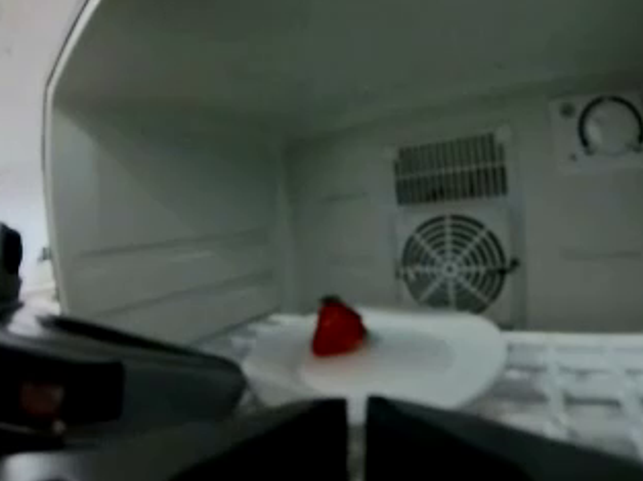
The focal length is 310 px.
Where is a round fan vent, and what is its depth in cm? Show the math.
Position in the image: (453, 258)
Edges: (403, 255), (508, 269)
Apparent size = √((508 − 403)² + (269 − 255)²) = 106 px
True size ≈ 7.9 cm
Depth = focal length × true size / apparent size = 310 × 7.9 / 106 = 23.1 cm
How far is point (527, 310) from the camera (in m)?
0.20
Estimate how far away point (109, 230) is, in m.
0.17
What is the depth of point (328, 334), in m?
0.18
